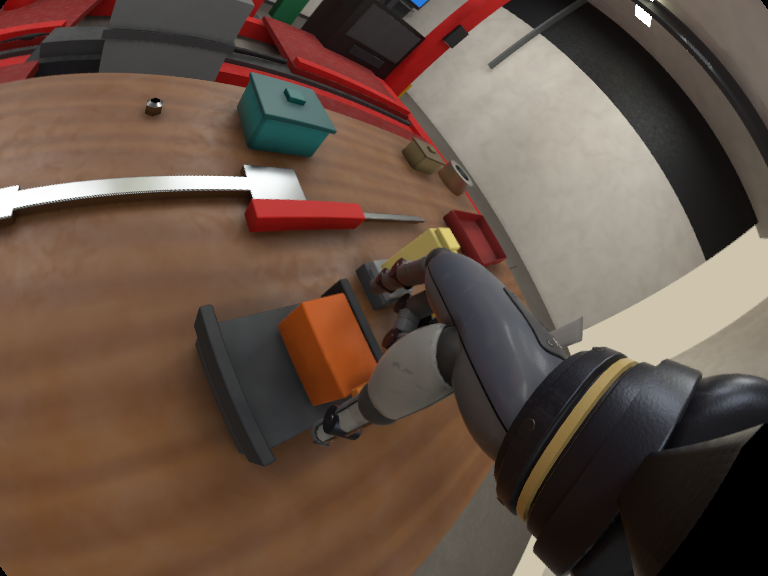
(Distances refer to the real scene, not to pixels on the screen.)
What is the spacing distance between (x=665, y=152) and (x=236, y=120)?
5.787 meters

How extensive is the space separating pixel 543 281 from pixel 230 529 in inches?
212.43

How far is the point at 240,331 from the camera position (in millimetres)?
195

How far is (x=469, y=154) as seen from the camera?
5.081 m

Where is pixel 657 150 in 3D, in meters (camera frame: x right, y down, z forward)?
(4.551, -2.288, 2.786)

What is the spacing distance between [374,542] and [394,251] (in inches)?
16.00

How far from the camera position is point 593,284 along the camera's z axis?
402.0 cm

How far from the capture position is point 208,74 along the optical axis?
1.046 m

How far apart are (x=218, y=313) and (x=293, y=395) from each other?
105 millimetres

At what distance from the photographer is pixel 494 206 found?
4983 millimetres

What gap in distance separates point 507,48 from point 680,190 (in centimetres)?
422.3

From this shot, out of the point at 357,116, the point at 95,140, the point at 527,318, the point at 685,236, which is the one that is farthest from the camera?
the point at 685,236

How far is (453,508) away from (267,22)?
3.942 meters

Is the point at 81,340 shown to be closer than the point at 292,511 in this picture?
Yes

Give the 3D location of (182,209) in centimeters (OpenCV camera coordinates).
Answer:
(-21.2, -8.3, 24.1)

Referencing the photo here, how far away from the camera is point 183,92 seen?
0.293 metres

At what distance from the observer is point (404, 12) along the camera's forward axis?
491.6cm

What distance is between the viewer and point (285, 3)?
2954 mm

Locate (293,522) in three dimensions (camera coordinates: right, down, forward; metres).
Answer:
(-0.078, 0.202, 0.180)

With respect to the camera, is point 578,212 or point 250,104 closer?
point 250,104

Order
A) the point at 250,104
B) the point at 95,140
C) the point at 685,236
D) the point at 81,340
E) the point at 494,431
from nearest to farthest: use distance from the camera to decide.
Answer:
the point at 494,431 → the point at 81,340 → the point at 95,140 → the point at 250,104 → the point at 685,236

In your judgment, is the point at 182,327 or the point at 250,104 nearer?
the point at 182,327

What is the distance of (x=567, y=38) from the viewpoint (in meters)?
3.142
